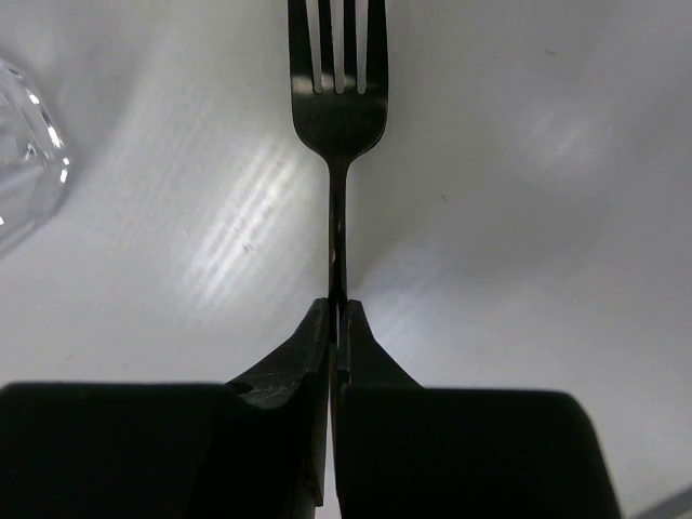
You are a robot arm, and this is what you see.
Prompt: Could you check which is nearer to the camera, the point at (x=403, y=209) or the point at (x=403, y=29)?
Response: Looks like the point at (x=403, y=29).

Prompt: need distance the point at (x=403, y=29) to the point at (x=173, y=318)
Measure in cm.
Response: I'd say 13.0 centimeters.

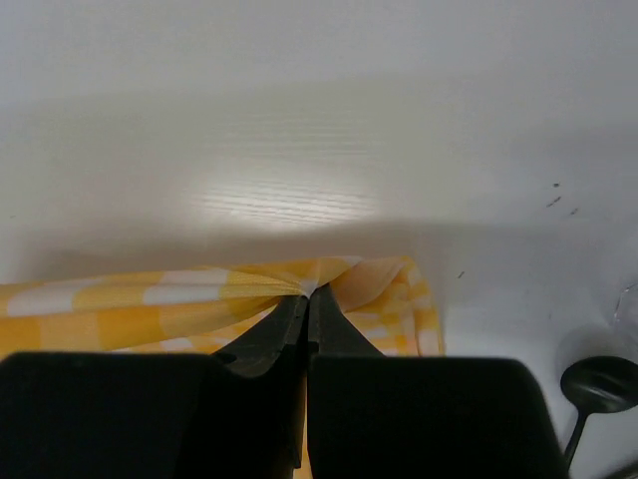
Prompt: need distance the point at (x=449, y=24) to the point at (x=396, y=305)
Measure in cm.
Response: I'd say 20.2 centimeters.

